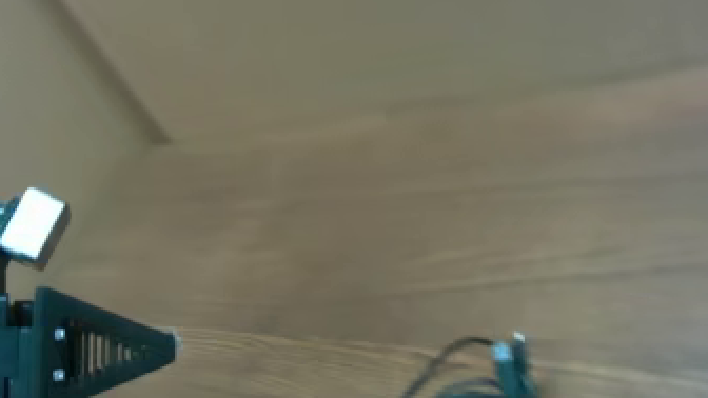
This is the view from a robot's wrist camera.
The camera sees pixel (87,352) at a depth of 35.1 cm.
Straight-line distance, pixel (93,222) to pixel (374,87): 54.9 cm.
A string stretched from pixel (180,388) to pixel (87,352) would measure 41.7 cm.
Pixel (93,222) sits 115.1 cm from the camera.
The straight-line distance between pixel (650,146) and pixel (262,165) is 53.5 cm.
Pixel (26,55) has a depth from the camera of 107.7 cm.
Pixel (180,388) lies at roughly 74.4 cm from the camera.
